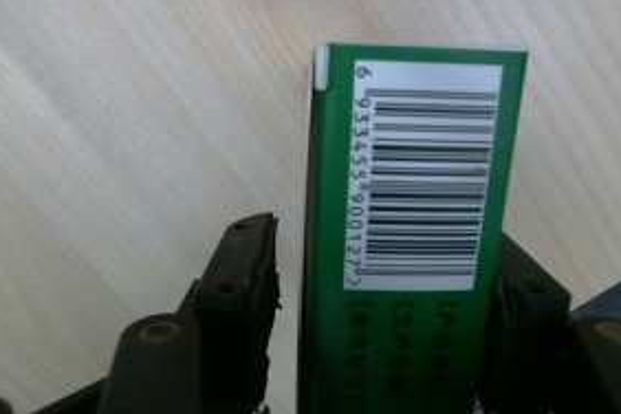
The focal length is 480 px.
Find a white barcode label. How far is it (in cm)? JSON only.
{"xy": [426, 104], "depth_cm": 6.7}
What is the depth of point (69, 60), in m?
0.19
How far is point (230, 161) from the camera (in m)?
0.21
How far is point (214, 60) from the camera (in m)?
0.19
